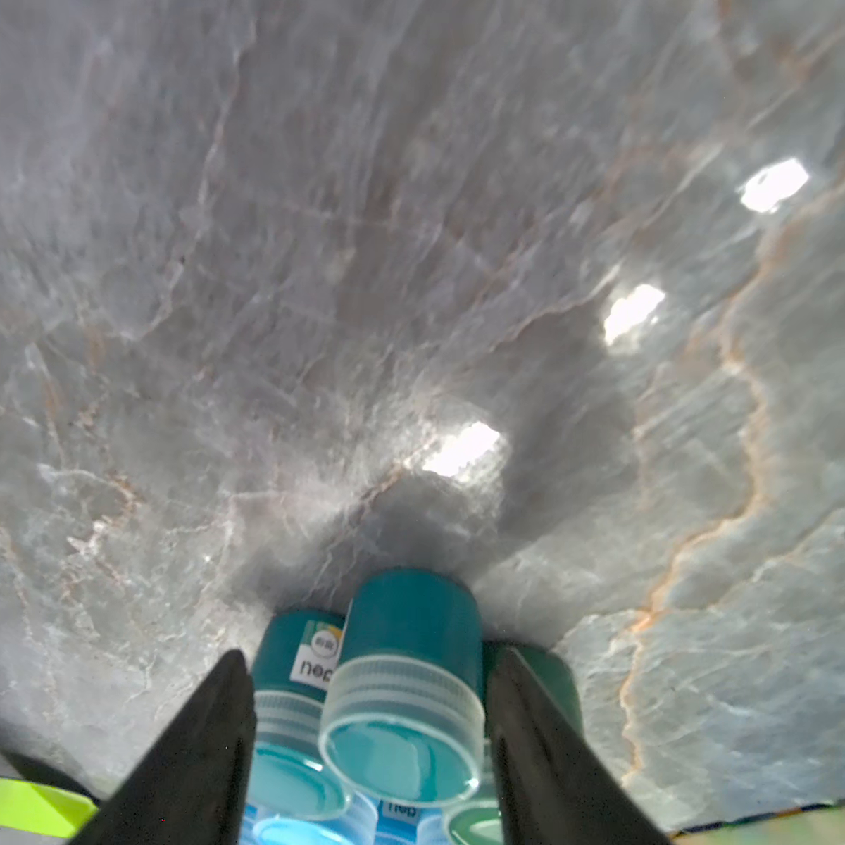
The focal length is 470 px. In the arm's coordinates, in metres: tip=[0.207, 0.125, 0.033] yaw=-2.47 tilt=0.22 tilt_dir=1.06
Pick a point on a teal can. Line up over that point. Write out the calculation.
Teal can: pixel (408, 629)
Where the gripper would land: (366, 683)
Offset right in the image ~ 0.007 m
Offset up in the image ~ 0.004 m
Image right, in the arm's axes = (cos(yaw), sin(yaw)) = (cos(-2.47), sin(-2.47)) = (-0.783, -0.622)
Image up, in the arm's axes = (-sin(yaw), cos(yaw)) = (0.622, -0.783)
Move = offset right * image right + offset up * image up = 0.007 * (-0.783, -0.622) + 0.004 * (0.622, -0.783) = (-0.003, -0.007) m
Target = tip + move = (0.207, 0.125) + (-0.003, -0.007) = (0.204, 0.118) m
Distance to move = sqrt((-0.003)**2 + (-0.007)**2) = 0.008 m
Lined up to begin with (within 0.02 m)? 0.008 < 0.02, so yes
